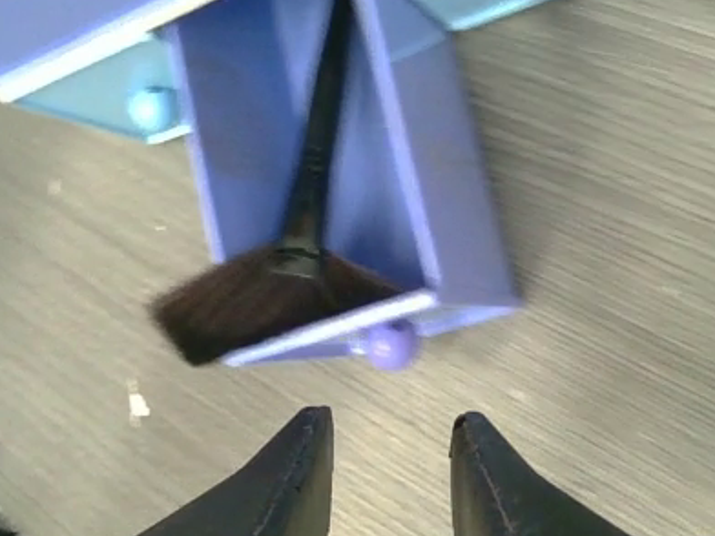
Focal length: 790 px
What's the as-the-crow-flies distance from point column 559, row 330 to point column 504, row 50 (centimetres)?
approximately 10.4 cm
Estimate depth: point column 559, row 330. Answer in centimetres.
approximately 27.0 cm
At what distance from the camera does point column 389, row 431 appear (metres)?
approximately 0.300 m
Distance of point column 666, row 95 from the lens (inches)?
approximately 10.2 in
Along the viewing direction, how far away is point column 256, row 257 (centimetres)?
approximately 25.1 cm
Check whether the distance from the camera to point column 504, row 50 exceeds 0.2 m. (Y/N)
Y
